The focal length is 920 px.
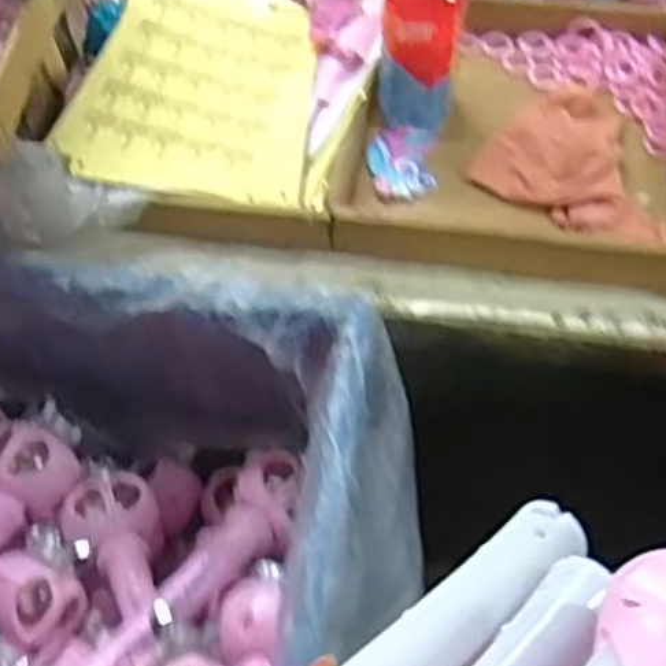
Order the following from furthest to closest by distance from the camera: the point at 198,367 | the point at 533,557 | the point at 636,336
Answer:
the point at 198,367
the point at 636,336
the point at 533,557

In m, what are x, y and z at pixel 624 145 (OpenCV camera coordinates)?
(0.297, -0.191, 0.938)

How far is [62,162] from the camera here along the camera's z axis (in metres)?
0.849

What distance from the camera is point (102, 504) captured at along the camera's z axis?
922 millimetres

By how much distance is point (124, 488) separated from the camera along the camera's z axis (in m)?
0.938

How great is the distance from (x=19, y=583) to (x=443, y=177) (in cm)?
56.2

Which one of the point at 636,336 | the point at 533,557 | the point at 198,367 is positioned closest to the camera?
the point at 533,557

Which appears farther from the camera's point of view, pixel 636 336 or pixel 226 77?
pixel 226 77

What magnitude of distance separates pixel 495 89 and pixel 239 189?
32.4 centimetres

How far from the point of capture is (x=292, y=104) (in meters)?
0.949

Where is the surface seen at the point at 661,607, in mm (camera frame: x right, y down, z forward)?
(105, 88, 295)

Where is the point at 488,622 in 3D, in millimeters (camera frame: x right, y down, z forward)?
(60, 111, 354)

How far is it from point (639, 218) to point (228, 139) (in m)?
0.405

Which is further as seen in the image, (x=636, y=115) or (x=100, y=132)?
(x=636, y=115)

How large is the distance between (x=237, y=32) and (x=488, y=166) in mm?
311

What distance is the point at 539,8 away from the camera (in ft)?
3.444

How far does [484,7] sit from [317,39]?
0.697 feet

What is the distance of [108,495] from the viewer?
3.048 feet

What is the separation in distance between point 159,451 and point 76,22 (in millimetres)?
462

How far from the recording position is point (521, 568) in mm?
371

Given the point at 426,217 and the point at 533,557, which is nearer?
the point at 533,557

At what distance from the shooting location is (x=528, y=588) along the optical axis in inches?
14.37

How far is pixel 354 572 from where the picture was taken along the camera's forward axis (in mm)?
670
